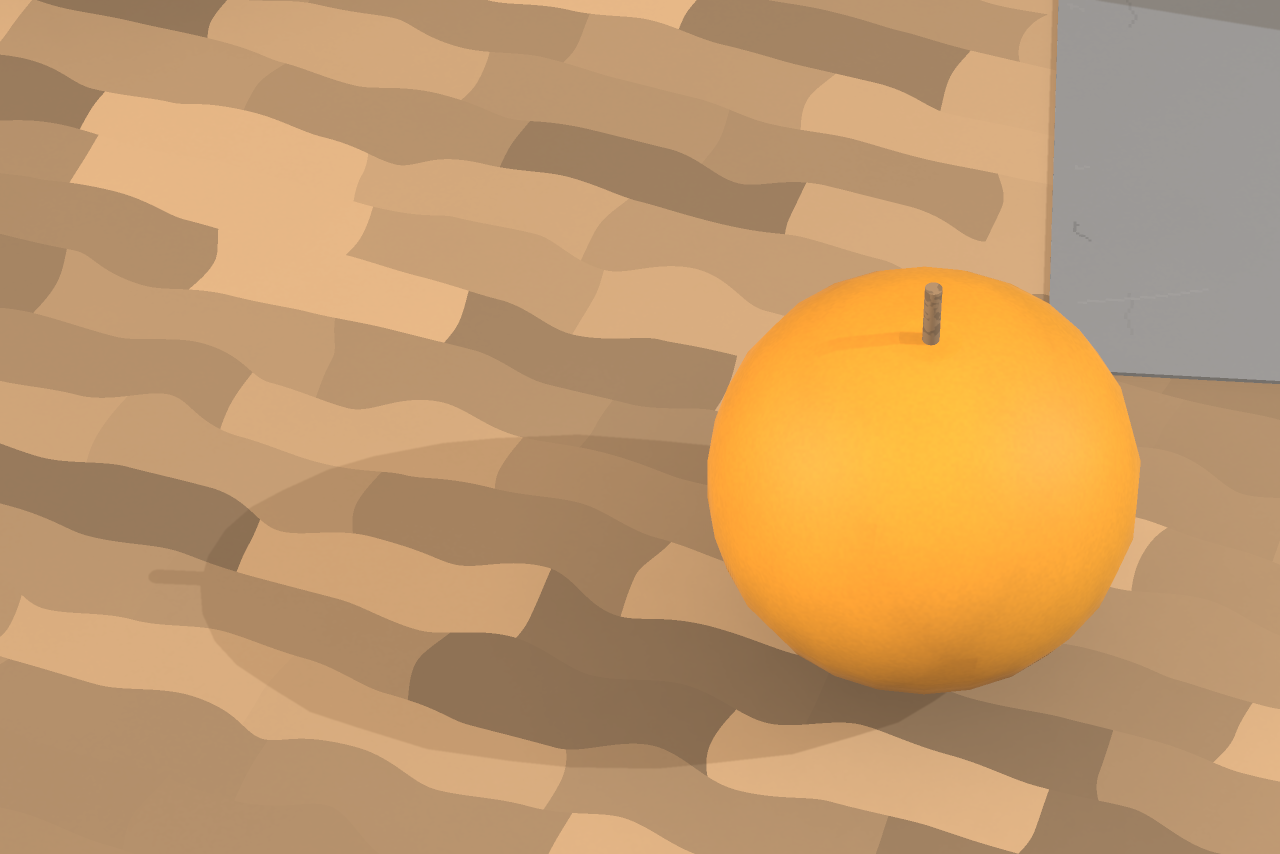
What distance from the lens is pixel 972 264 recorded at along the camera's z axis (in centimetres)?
76.7

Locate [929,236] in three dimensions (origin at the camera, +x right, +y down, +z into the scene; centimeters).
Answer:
(4.7, -3.1, 77.2)

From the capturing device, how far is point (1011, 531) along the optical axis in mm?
665

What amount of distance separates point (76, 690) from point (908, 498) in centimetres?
13.3

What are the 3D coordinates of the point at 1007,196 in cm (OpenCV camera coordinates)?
(6.1, -3.8, 77.8)

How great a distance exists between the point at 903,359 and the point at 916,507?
22 mm

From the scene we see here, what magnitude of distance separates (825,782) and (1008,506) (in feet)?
0.18

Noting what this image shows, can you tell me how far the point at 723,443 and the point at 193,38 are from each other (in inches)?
6.55

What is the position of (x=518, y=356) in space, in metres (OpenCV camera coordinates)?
(-0.019, -0.011, 0.753)

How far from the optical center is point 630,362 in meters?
0.75

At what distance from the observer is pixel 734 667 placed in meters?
0.71

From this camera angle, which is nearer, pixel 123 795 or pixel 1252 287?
pixel 123 795

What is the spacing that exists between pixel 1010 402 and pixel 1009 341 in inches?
0.43

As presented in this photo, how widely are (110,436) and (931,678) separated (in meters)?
0.14

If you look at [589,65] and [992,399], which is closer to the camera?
[992,399]

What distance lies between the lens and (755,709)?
70.2cm

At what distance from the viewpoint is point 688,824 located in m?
0.69

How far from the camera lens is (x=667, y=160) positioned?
785 millimetres

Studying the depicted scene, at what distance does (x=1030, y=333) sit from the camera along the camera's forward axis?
2.222 ft

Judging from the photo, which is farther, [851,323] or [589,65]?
[589,65]

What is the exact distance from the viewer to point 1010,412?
0.67 m
